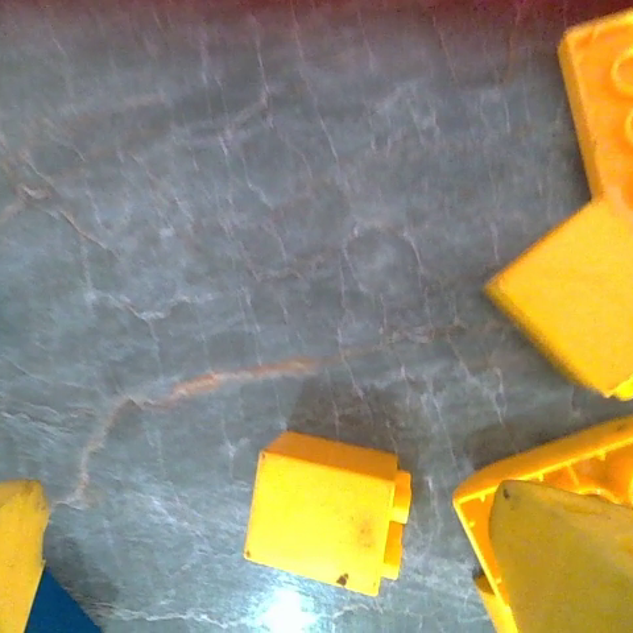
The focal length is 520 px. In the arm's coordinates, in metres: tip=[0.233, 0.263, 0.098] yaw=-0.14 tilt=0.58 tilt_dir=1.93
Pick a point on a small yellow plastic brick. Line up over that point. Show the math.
Small yellow plastic brick: at (322, 512)
Spot straight below the gripper: (343, 428)
Error right in the picture ≈ -0.001 m
Error up in the picture ≈ -0.017 m
Picture right, in the arm's axes = (cos(yaw), sin(yaw)) = (cos(-0.14), sin(-0.14)) = (0.990, -0.140)
Picture up, in the arm's axes = (-sin(yaw), cos(yaw)) = (0.140, 0.990)
Move = error right × picture right + error up × picture up = -0.001 × (0.990, -0.140) + (-0.017) × (0.140, 0.990) = (-0.003, -0.017) m
New position = tip + move = (0.233, 0.263) + (-0.003, -0.017) = (0.230, 0.246) m
Distance to move = √((-0.003)² + (-0.017)²) = 0.017 m
Lined up before moving (within 0.02 m)? 0.017 < 0.02, so yes
